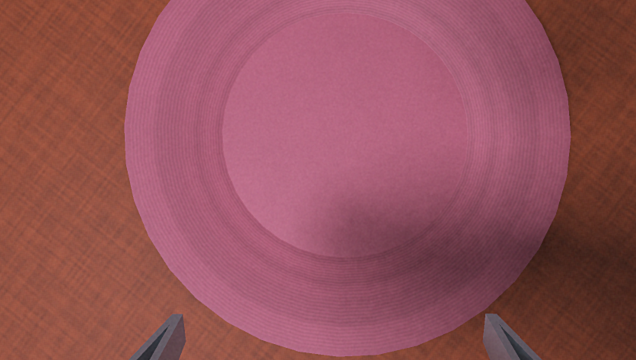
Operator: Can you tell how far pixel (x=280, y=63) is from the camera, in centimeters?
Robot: Approx. 30.2 cm.
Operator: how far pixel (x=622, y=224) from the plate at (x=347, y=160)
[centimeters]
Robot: Approx. 16.4 cm.
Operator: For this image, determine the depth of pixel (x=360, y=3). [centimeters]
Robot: Approx. 30.0 cm.
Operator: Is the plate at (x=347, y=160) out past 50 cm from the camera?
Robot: No.
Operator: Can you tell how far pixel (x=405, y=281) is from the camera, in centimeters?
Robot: Approx. 29.0 cm.
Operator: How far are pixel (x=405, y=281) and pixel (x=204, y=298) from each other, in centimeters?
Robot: Approx. 11.3 cm.
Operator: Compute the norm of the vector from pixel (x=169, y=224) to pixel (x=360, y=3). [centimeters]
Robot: Approx. 16.9 cm.
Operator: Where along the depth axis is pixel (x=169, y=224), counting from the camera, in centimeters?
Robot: Approx. 28.9 cm.
